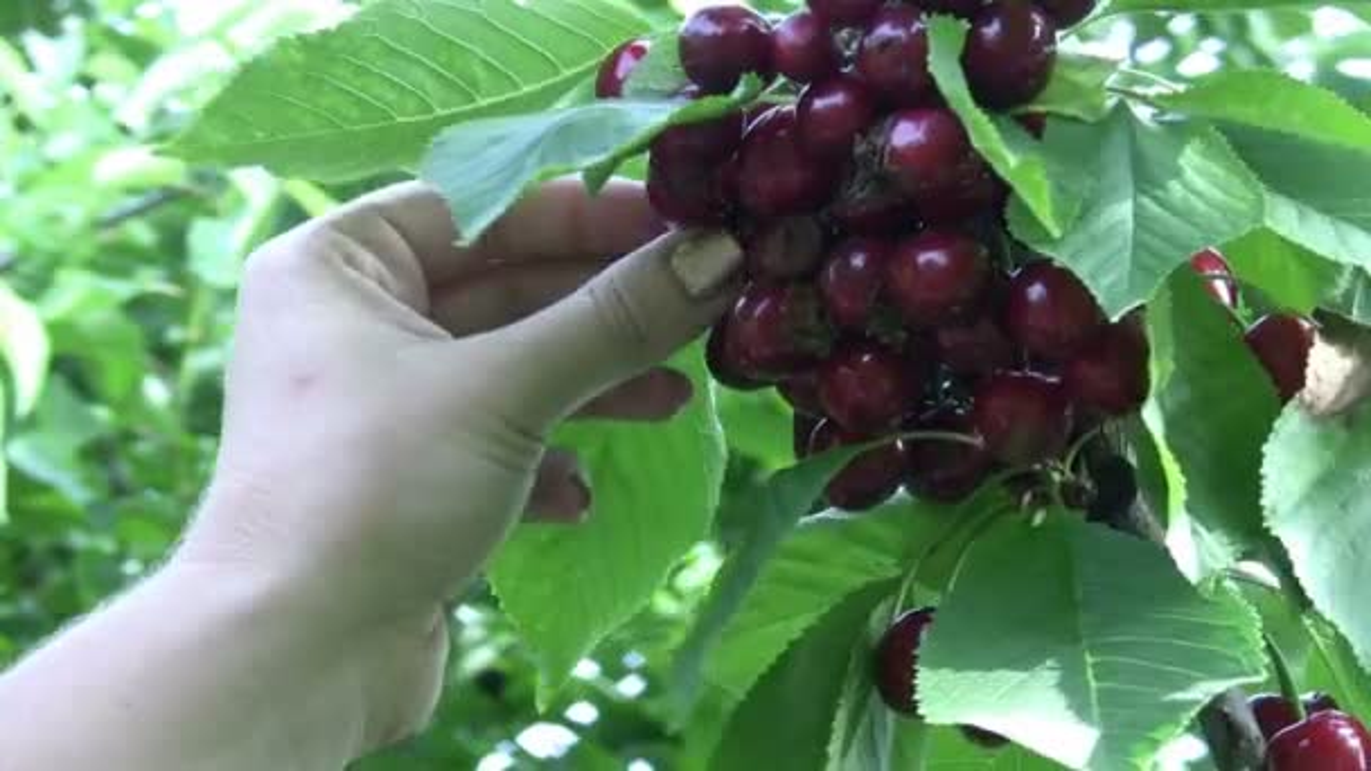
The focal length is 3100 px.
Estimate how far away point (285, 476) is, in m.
0.779
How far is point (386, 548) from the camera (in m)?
0.787
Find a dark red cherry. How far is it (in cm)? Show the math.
Pixel: (781, 170)
Edge pixels: (758, 118), (797, 213)
Size in the image = √((797 − 758)² + (213 − 118)²) = 103 px
Real size ≈ 2.3 cm
Depth = focal length × real size / size in the image = 3100 × 2.3 / 103 = 69.2 cm
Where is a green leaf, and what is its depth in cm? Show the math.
Pixel: (614, 535)
Edge pixels: (533, 648), (709, 391)
Size in the image = √((709 − 533)² + (648 − 391)²) = 311 px
Real size ≈ 8.3 cm
Depth = focal length × real size / size in the image = 3100 × 8.3 / 311 = 82.7 cm
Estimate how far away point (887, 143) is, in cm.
66.4
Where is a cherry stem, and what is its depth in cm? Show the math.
Pixel: (1284, 677)
Edge pixels: (1266, 634), (1302, 720)
Size in the image = √((1302 − 1266)² + (720 − 634)²) = 93 px
Real size ≈ 2.2 cm
Depth = focal length × real size / size in the image = 3100 × 2.2 / 93 = 73.3 cm
